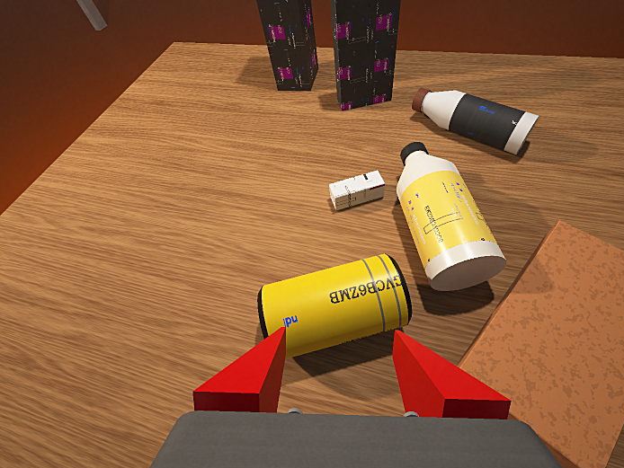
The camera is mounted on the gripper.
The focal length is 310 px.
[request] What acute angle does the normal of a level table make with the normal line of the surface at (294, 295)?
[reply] Approx. 8°.
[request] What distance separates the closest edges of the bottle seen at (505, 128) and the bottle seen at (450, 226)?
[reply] Approx. 0.073m.
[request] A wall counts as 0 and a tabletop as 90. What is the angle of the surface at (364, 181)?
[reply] Approx. 90°.
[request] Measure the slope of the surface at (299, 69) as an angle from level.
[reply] Approx. 90°.
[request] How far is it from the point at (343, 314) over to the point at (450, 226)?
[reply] Approx. 0.121m.
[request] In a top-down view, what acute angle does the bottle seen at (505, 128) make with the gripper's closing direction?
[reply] Approx. 37°.
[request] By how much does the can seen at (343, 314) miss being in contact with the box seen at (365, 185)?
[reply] Approx. 0.095m.
